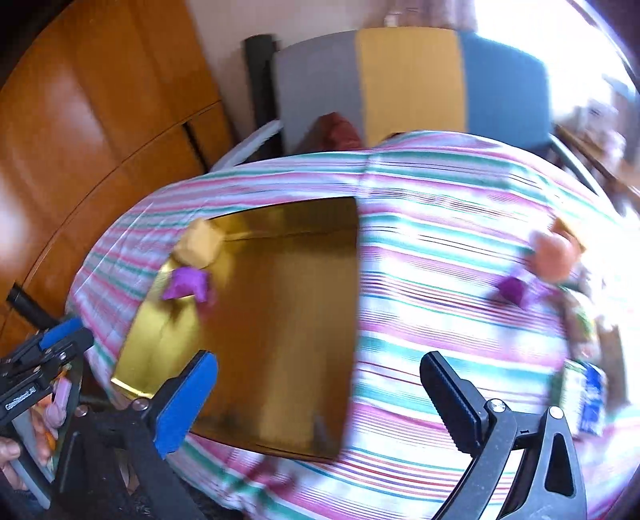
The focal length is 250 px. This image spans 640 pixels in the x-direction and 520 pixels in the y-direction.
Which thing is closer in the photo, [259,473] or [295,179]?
[259,473]

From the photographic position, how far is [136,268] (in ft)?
1.396

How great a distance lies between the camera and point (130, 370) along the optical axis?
0.740 ft

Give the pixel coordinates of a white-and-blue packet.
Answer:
(588, 394)

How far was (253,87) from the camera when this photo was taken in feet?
2.841

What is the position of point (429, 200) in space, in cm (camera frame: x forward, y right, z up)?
(33.7, 17.0, 12.2)

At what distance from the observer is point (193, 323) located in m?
0.290

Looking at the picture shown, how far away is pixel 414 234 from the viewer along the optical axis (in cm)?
30.0

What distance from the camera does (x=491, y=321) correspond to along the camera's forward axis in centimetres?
20.8

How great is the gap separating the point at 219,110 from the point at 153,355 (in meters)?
1.413

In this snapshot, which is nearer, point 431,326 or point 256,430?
point 256,430

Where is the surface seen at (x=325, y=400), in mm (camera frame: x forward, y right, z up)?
(202, 6, -108)

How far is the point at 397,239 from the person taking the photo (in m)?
0.298

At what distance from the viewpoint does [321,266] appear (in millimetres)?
301

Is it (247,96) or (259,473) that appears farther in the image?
(247,96)

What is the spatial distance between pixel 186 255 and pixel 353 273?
23.4cm

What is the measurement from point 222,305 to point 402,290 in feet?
0.715

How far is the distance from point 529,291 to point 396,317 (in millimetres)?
151
